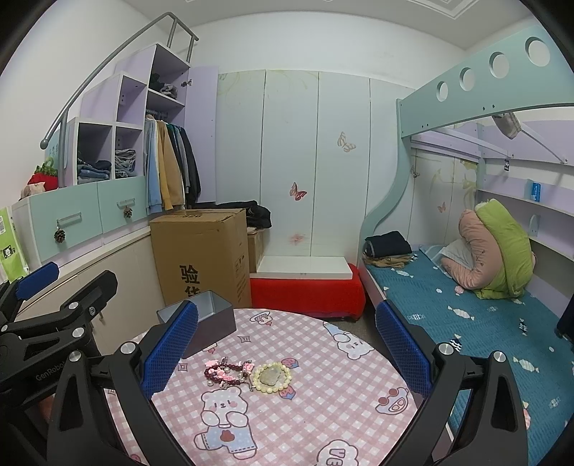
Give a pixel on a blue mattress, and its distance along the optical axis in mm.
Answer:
(466, 315), 801 mm

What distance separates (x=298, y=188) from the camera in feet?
5.188

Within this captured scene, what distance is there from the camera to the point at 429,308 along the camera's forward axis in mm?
915

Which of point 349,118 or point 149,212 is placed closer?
point 149,212

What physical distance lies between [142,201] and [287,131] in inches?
42.29

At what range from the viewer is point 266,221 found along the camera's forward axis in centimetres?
149.3

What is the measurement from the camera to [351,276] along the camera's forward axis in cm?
141.2

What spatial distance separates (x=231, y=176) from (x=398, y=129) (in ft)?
4.338

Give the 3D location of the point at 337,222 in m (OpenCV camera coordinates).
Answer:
(0.371, -0.134, 1.636)

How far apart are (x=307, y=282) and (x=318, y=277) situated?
0.262 ft

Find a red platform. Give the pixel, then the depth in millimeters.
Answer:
(305, 290), 1405 millimeters

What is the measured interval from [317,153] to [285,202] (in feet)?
1.423

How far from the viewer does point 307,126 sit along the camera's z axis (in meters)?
1.444

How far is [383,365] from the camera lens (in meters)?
0.334

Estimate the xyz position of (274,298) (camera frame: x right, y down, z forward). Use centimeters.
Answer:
(-8.8, 38.6, 143.2)

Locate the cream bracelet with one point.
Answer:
(272, 375)

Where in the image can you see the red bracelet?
(226,373)

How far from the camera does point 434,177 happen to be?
4.815 ft

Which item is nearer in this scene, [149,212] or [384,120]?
[149,212]

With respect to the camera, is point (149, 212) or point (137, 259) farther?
point (149, 212)

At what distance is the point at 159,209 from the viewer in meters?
1.077

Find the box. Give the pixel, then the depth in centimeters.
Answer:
(212,324), 39.3 centimeters
